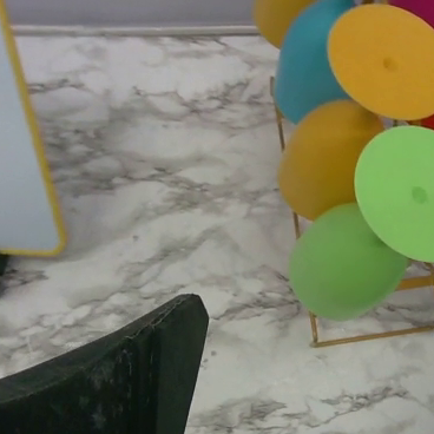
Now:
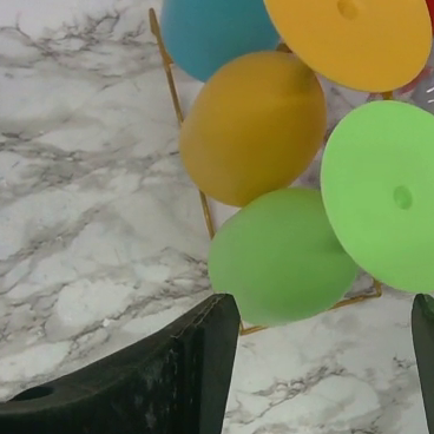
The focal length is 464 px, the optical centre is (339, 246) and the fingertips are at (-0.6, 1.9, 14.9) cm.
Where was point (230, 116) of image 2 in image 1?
[312, 146]
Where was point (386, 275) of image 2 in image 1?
[405, 248]
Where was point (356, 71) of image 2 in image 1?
[393, 105]
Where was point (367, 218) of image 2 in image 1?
[388, 206]
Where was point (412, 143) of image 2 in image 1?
[430, 157]
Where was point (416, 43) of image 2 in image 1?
out of view
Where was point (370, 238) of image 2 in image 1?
[392, 223]
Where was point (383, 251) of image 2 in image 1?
[402, 231]
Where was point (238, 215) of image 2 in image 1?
[312, 225]
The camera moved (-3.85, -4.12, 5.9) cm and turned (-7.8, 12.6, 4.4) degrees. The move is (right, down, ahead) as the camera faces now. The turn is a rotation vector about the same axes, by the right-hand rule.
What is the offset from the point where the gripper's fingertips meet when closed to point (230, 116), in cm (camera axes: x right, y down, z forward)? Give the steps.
Match in image 1: (312, 146)
Lens distortion: small
Corrected for the turn = (312, 146) rotated by (7.8, -12.6, -4.4) degrees = (192, 78)
Shift in x = 192 - 230 = -38 px
Pixels from centre = 192 - 339 = -147 px
Depth = (focal length * move right - pixels from centre * move ahead) / shift = (464 * (-3.85) - (-147) * 5.9) / (-38) = (-1786.4 - (-867.3)) / (-38) = -919.1 / (-38) = 24.2 cm
Right of the camera = (x - centre x) * depth / focal length = (230 - 339) * 24.2 / 464 = -5.7 cm
Down from the camera = (y - centre y) * depth / focal length = (116 - 246) * 24.2 / 464 = -6.8 cm
Offset = (right, down, depth) - fingertips = (-5.7, -6.8, 24.2) - (-0.6, 1.9, 14.9) = (-5.1, -8.7, 9.3) cm
If I closed now, would that point be between the fingertips? no
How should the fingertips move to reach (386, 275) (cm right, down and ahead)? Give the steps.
Match in image 1: (405, 248)
Lens distortion: small
Corrected for the turn = (405, 248) rotated by (7.8, -12.6, -4.4) degrees = (300, 183)
Shift in y = 183 - 275 = -92 px
Pixels from centre = 183 - 246 = -63 px
Depth = (focal length * move down - pixels from centre * move ahead) / shift = (464 * (-4.12) - (-63) * 5.9) / (-92) = (-1911.68 - (-371.7)) / (-92) = -1539.98 / (-92) = 16.7 cm
Right of the camera = (x - centre x) * depth / focal length = (386 - 339) * 16.7 / 464 = 1.7 cm
Down from the camera = (y - centre y) * depth / focal length = (275 - 246) * 16.7 / 464 = 1.0 cm
Offset = (right, down, depth) - fingertips = (1.7, 1.0, 16.7) - (-0.6, 1.9, 14.9) = (2.3, -0.9, 1.8) cm
If I closed now, would that point be between the fingertips? no
